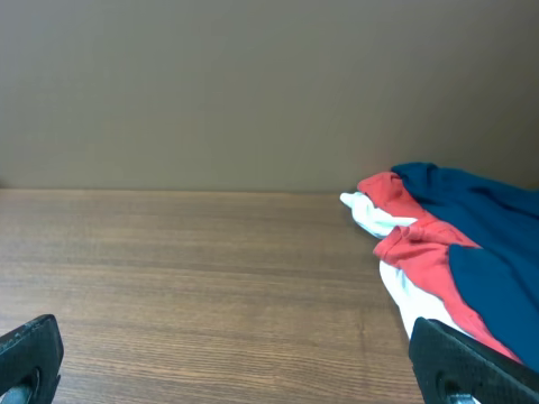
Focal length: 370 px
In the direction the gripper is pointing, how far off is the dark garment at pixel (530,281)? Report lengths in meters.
0.199
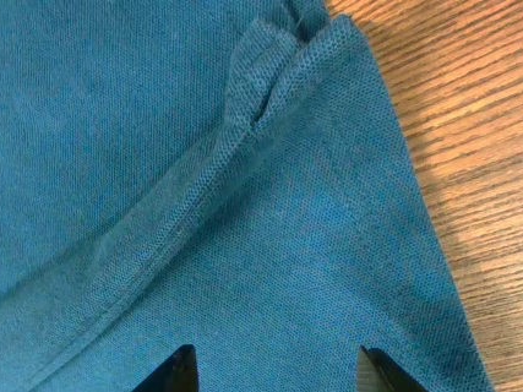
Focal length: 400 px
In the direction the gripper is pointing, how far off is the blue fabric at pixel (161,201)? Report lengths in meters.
0.065
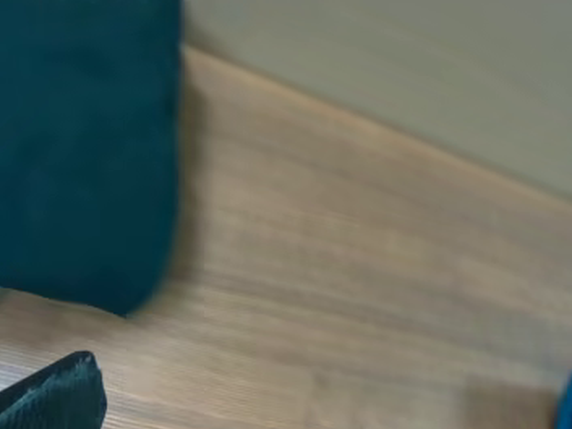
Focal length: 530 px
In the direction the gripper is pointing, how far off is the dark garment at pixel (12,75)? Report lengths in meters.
0.255
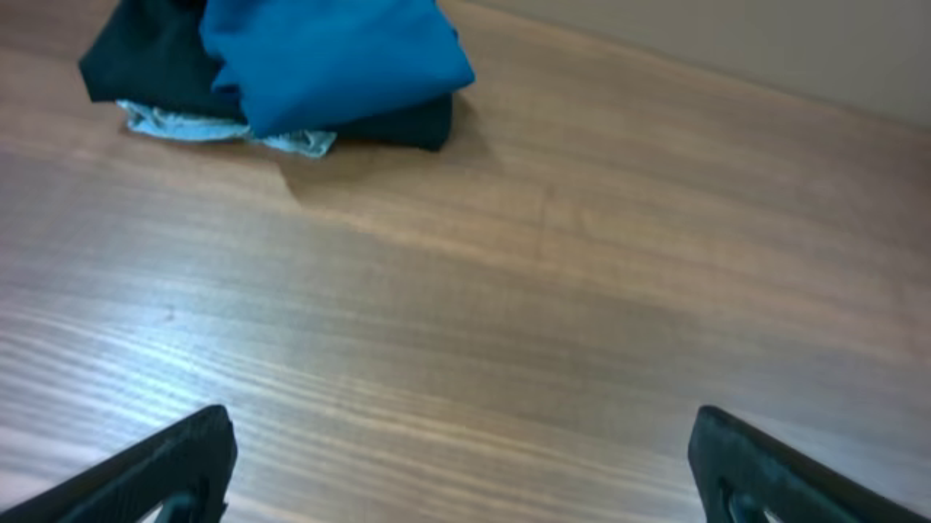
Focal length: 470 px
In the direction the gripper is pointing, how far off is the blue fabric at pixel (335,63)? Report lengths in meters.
0.304
